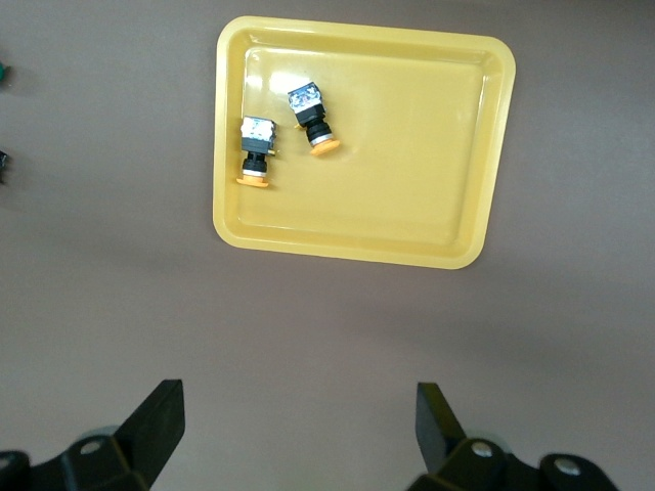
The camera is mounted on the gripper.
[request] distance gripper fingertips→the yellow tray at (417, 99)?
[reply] 0.399m
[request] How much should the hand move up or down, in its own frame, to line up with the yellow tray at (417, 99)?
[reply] 0.198m up
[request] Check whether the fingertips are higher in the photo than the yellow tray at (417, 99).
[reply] no
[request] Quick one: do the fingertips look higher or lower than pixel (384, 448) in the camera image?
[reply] higher
